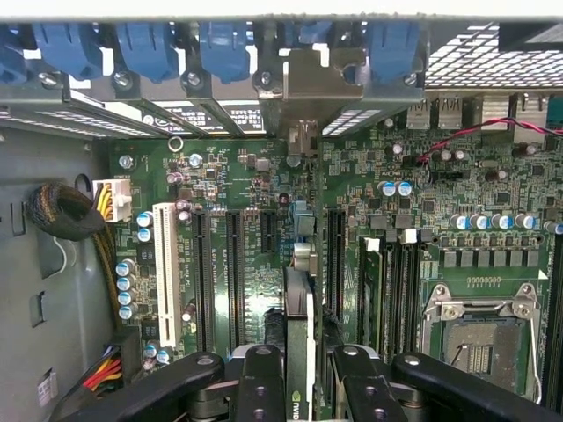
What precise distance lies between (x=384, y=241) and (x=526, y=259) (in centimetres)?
9.6

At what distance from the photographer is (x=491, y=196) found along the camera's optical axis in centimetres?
21.2

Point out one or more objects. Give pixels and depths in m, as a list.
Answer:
- motherboard (255, 175): 0.208 m
- gpu (298, 326): 0.117 m

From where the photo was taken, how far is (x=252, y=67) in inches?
3.73

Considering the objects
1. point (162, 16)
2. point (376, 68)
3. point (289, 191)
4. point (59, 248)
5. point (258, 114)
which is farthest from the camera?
point (289, 191)

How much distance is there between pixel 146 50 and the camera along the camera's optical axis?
83 millimetres

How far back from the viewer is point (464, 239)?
213mm

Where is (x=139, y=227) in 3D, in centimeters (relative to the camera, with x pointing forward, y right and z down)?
(20.8, -8.5, 0.7)

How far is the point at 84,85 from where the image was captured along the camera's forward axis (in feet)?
0.321

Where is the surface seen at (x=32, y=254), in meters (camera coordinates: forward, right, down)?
(0.152, -0.111, 0.018)

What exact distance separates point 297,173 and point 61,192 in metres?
0.123

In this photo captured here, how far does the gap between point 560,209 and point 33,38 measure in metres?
0.273

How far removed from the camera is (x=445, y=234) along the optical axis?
0.214 metres

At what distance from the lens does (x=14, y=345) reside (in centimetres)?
14.2

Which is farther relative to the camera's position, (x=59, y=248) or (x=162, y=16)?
(x=59, y=248)

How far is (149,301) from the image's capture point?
8.51 inches

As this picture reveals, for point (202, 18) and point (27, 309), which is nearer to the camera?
point (202, 18)

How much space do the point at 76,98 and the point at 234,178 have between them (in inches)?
4.45
